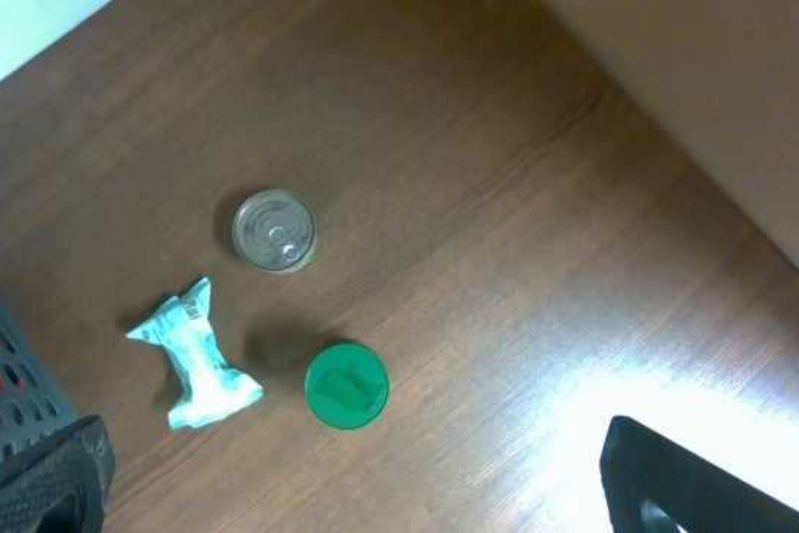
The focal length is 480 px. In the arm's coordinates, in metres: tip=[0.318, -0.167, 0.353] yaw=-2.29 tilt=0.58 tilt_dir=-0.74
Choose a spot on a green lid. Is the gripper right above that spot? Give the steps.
Green lid: at (345, 379)
Going straight down, the gripper lands at: (355, 366)
Error right in the image ≈ -0.008 m
Error up in the image ≈ -0.010 m
Image right, in the arm's axes = (cos(yaw), sin(yaw)) = (cos(-2.29), sin(-2.29)) = (-0.659, -0.752)
Image up, in the arm's axes = (-sin(yaw), cos(yaw)) = (0.752, -0.659)
Move = error right × image right + error up × image up = -0.008 × (-0.659, -0.752) + (-0.010) × (0.752, -0.659) = (-0.002, 0.013) m
Target = tip + move = (0.318, -0.167) + (-0.002, 0.013) = (0.316, -0.154) m
Length of the move = √((-0.002)² + 0.013²) = 0.013 m
Lined up (within 0.02 m)? 0.013 < 0.02, so yes
